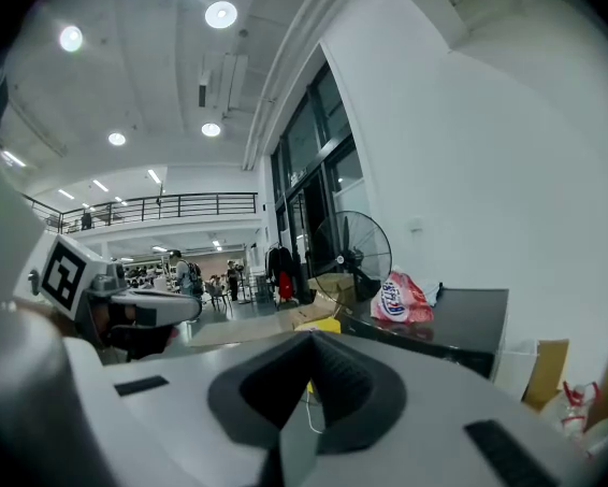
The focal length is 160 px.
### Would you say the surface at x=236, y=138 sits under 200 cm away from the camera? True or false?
False

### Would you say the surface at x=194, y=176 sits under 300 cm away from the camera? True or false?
False

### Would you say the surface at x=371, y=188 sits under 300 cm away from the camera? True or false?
True

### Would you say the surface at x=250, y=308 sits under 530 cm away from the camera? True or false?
True

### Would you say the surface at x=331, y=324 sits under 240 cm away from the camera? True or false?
True

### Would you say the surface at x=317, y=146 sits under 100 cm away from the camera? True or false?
False

